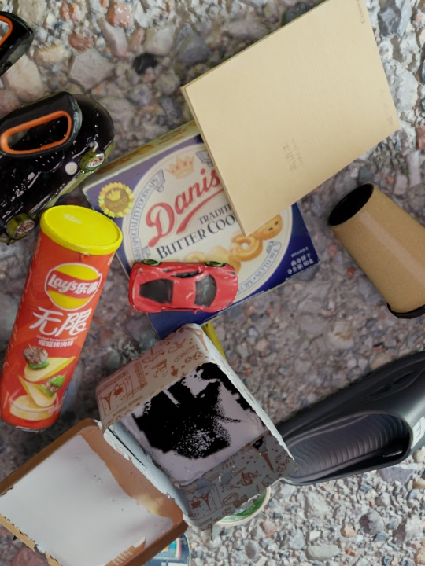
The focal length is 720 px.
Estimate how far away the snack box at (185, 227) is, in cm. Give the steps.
Opposite edges: (138, 310), (304, 225)
Real size: about 18.2 cm
Size in the image = sqrt((304 - 138)^2 + (310 - 225)^2) = 186 px
Distance from the camera = focal length * real size / size in the image = 720 * 18.2 / 186 = 70.5 cm
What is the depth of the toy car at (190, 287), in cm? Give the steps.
Opposite edges: (128, 287), (238, 287)
Real size: about 10.3 cm
Size in the image = 238 - 128 = 110 px
Distance from the camera = focal length * real size / size in the image = 720 * 10.3 / 110 = 67.4 cm
